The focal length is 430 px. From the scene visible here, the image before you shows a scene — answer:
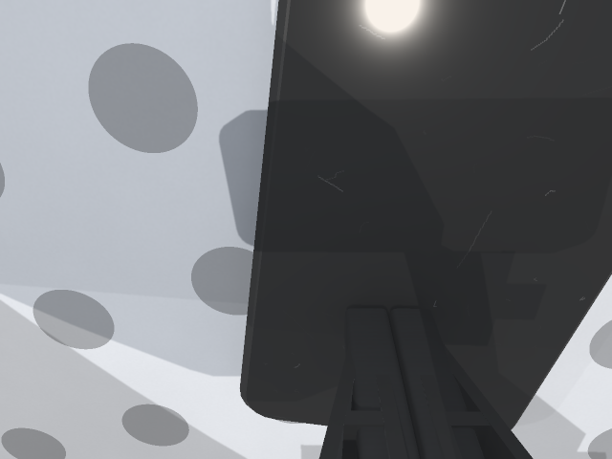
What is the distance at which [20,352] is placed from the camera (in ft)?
0.403

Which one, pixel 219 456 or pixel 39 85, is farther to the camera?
pixel 219 456

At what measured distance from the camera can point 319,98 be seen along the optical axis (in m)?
0.075

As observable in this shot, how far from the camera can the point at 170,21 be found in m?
0.077

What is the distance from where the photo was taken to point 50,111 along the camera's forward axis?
87 mm

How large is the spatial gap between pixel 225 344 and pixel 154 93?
0.068 m

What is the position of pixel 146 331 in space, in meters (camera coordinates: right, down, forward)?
(-0.043, 0.027, 0.117)

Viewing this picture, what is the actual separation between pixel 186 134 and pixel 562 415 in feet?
0.429

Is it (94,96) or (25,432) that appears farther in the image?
(25,432)

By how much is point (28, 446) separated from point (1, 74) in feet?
0.412

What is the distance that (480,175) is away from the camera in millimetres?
81

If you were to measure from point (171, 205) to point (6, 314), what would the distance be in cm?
6.0

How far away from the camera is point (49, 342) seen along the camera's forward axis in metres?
0.120

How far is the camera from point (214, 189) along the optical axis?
9.4 cm

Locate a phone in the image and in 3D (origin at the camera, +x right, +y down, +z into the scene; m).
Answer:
(430, 188), at (0.024, -0.008, 0.083)

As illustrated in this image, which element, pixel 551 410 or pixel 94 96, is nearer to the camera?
pixel 94 96

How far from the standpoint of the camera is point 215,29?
0.078m

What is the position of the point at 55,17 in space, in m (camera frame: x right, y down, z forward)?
(-0.045, -0.038, 0.078)
